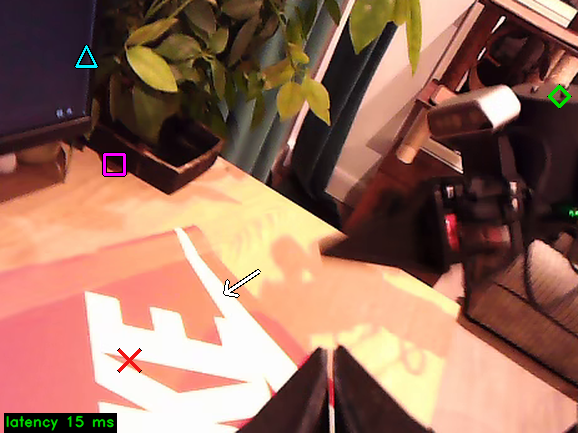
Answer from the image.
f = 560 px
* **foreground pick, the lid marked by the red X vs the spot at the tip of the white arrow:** The lid marked by the red X
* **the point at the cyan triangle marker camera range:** 49.8 cm
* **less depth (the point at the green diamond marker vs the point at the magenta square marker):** The point at the green diamond marker
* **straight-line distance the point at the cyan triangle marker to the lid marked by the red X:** 27.2 cm
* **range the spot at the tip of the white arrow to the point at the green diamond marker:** 28.7 cm
